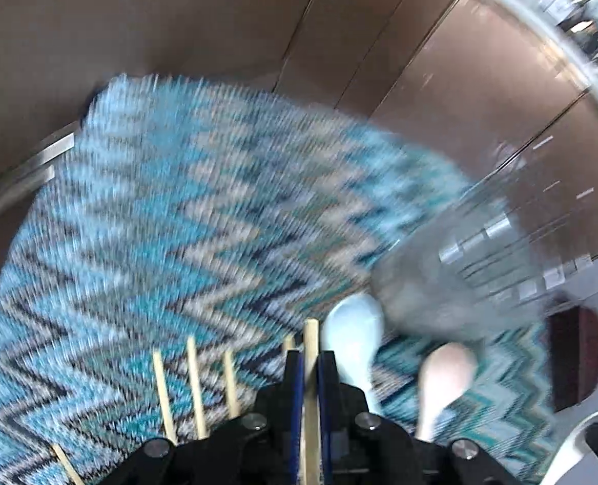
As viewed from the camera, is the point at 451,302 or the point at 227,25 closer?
the point at 451,302

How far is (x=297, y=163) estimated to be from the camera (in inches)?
11.62

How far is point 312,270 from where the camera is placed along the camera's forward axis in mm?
245

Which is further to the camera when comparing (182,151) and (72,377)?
(182,151)

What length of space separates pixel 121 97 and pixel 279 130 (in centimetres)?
17.6

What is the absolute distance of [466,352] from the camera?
0.227m

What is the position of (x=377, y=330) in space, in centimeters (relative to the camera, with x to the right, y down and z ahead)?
(5.9, 6.5, 22.3)

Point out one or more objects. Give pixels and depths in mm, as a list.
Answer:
- chopstick (312,444): 115 mm

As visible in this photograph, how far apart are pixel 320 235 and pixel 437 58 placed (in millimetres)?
888

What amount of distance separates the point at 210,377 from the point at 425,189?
11.98 inches

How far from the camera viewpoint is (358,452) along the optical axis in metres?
0.064

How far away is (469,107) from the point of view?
0.817 metres

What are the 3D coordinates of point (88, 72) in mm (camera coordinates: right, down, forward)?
(-220, -186, 240)

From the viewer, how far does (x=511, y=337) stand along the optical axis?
294 mm

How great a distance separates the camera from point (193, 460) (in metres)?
0.059

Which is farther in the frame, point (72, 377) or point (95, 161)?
point (95, 161)

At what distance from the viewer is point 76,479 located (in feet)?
0.373

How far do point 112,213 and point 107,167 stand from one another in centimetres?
4.8
